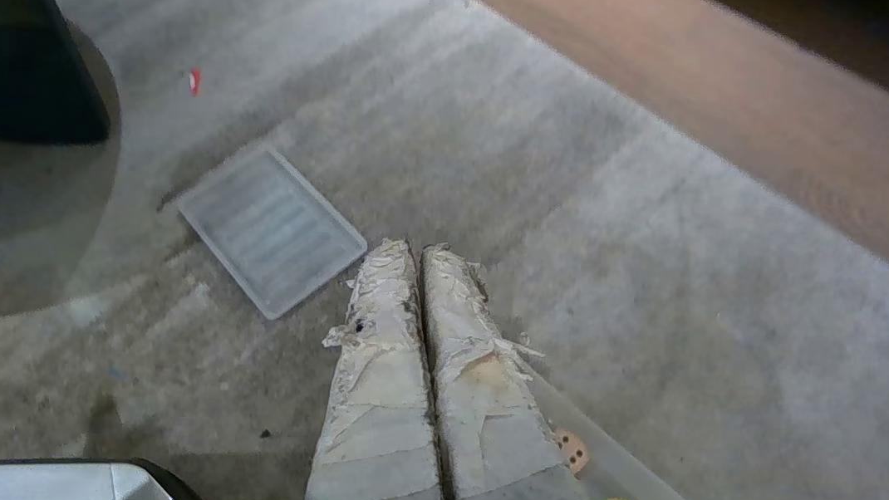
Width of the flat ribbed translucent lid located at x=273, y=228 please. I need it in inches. Roughly 7.3 in.
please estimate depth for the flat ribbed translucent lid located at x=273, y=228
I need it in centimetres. Roughly 81.8 cm.
